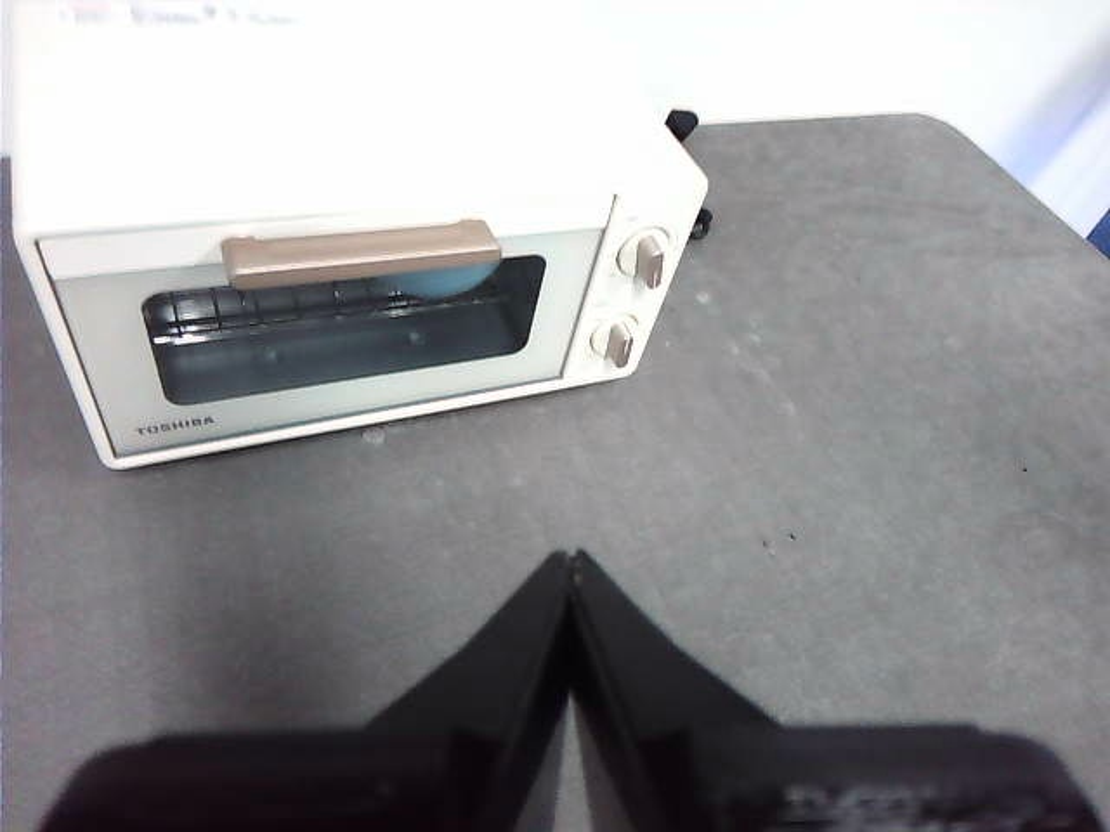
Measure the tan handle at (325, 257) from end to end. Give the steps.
True size ≈ 13.2 cm
Edge pixels: (225, 265), (498, 244)
Size in the image = sqrt((498 - 225)^2 + (265 - 244)^2) = 274 px
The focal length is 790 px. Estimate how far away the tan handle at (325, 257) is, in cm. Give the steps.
Distance from the camera = focal length * true size / size in the image = 790 * 13.2 / 274 = 38.1 cm
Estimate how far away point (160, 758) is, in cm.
5.6
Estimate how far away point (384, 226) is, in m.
0.398
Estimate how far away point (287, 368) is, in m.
0.467
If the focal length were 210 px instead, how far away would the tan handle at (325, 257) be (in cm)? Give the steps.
Distance from the camera = focal length * true size / size in the image = 210 * 13.2 / 274 = 10.1 cm
